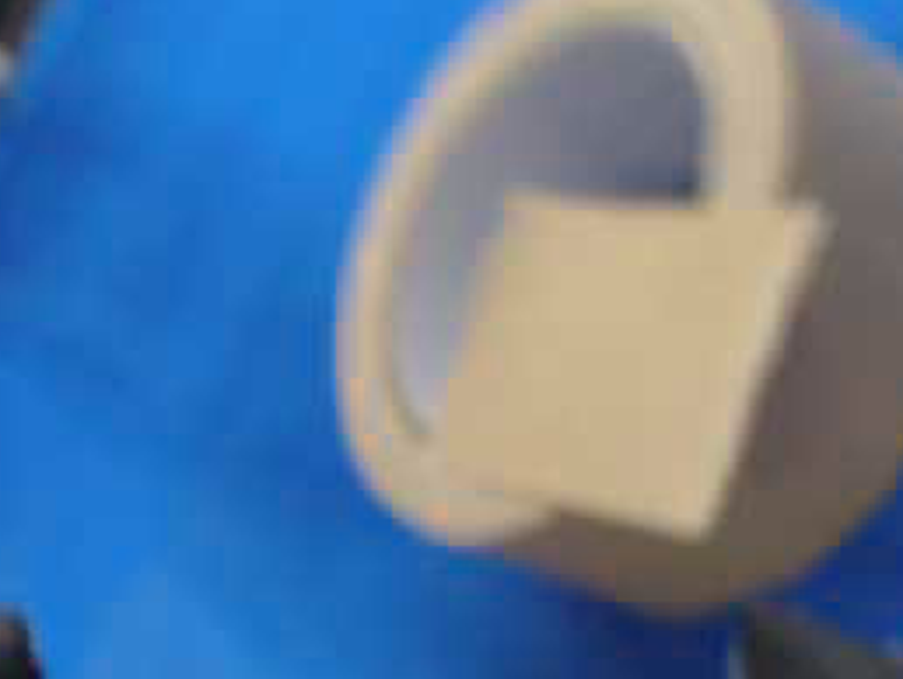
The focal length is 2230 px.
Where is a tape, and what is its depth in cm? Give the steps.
Location: (666, 250)
Edge pixels: (505, 555), (817, 8)
Span in the image = √((817 − 505)² + (555 − 8)²) = 630 px
Actual span ≈ 9.3 cm
Depth = focal length × actual span ÷ span in the image = 2230 × 9.3 ÷ 630 = 32.9 cm
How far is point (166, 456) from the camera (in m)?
0.52
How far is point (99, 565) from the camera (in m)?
0.53
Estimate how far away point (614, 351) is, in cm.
32.1
